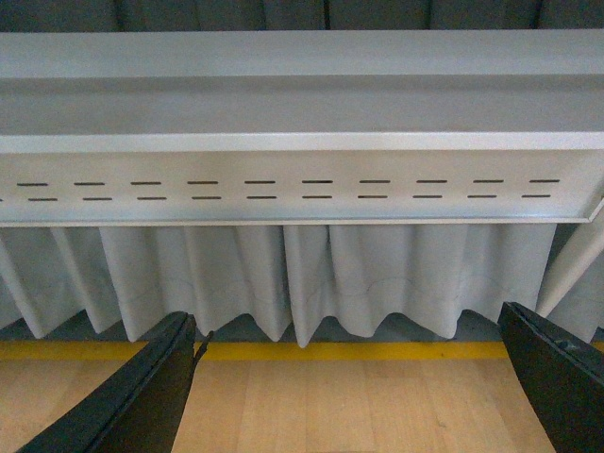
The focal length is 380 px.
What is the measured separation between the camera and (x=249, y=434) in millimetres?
652

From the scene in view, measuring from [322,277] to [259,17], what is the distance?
0.463 meters

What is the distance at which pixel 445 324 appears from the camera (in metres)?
0.695

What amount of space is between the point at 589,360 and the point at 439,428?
0.693 metres

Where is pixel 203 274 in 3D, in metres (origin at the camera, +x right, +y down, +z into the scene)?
(-0.187, 0.082, 0.712)

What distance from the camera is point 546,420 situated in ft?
0.271

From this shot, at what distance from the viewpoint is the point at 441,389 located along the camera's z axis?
731mm

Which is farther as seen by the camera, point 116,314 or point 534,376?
point 116,314

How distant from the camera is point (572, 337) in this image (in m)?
0.078

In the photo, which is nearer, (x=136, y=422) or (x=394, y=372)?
(x=136, y=422)

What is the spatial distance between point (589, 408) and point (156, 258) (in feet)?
2.465

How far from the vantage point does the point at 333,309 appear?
2.567ft

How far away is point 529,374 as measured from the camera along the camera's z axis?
86 mm

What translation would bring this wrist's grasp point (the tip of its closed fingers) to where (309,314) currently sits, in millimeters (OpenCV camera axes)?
(5, 141, 634)

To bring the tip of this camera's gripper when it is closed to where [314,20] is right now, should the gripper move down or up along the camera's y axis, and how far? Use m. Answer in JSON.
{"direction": "up", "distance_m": 0.334}

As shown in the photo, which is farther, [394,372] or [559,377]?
[394,372]

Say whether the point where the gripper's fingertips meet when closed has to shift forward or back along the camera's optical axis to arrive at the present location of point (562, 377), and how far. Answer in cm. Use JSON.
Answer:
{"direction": "back", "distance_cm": 2.3}

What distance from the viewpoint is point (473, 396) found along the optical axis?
71.7cm

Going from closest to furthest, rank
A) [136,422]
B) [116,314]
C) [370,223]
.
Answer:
[136,422] < [370,223] < [116,314]

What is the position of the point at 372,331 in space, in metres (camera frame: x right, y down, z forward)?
(0.146, 0.210, 0.782)

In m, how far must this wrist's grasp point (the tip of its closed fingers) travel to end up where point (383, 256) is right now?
0.648

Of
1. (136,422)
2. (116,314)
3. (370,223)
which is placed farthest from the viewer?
(116,314)

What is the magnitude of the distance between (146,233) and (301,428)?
461 millimetres

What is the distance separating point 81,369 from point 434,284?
29.81 inches

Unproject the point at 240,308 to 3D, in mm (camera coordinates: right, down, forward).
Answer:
(-134, 166, 812)

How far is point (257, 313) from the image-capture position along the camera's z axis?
774 mm

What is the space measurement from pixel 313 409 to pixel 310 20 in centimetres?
66.5
